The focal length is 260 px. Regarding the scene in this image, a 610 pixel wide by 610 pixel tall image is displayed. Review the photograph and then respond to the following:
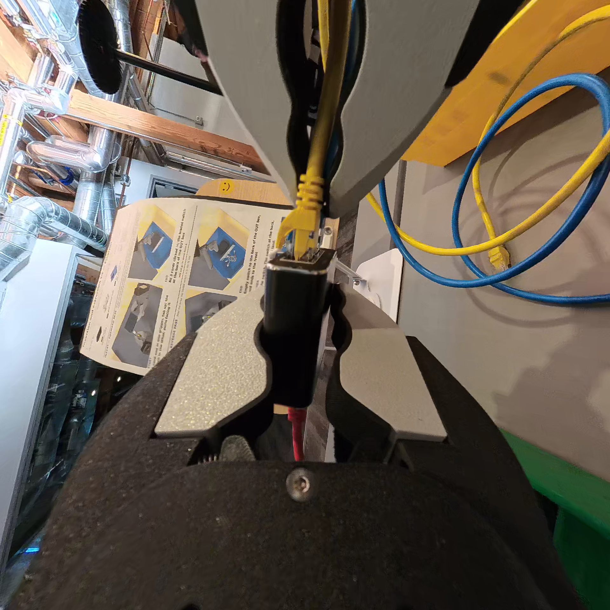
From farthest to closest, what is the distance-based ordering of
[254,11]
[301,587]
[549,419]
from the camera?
[549,419] > [254,11] > [301,587]

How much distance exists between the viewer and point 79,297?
3289 millimetres

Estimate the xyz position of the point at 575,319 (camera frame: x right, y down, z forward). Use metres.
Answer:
(0.207, 0.011, 0.196)

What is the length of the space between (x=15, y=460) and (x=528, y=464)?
131.08 inches

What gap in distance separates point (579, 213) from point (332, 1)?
158 mm

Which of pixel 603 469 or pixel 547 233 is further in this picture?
pixel 547 233

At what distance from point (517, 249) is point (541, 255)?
118 millimetres

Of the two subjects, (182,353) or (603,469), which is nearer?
(182,353)

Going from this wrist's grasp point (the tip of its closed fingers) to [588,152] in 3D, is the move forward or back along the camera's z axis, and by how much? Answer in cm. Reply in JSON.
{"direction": "forward", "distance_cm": 6.2}

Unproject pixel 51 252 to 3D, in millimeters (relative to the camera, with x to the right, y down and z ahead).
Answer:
(-2208, -455, 2227)

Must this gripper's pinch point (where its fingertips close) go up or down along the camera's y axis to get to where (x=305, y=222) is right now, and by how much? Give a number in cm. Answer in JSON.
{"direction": "up", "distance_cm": 2.1}

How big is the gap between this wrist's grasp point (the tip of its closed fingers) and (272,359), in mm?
57

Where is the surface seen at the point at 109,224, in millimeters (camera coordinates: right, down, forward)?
(-2350, -966, 3071)

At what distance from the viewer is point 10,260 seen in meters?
2.025

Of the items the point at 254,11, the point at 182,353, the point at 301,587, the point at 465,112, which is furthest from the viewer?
the point at 465,112

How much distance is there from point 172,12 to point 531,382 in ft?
23.898

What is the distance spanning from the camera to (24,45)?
2151 mm

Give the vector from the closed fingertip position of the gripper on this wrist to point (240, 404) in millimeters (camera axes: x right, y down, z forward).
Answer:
(-16, 35, -76)

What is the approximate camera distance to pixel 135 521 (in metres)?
0.044

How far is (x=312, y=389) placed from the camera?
0.101 meters

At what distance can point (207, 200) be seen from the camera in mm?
402

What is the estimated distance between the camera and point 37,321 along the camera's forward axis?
2168mm

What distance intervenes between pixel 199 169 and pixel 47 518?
5404mm

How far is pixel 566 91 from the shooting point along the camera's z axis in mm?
228

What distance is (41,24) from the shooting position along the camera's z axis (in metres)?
1.852

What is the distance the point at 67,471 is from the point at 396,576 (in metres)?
4.951

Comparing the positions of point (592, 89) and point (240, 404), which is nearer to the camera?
point (240, 404)
